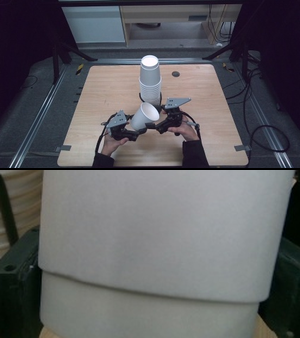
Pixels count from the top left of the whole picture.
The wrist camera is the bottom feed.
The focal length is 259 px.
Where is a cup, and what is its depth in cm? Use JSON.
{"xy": [165, 200], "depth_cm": 5.4}
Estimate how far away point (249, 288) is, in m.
0.060
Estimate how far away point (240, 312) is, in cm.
6.1
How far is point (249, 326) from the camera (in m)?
0.065
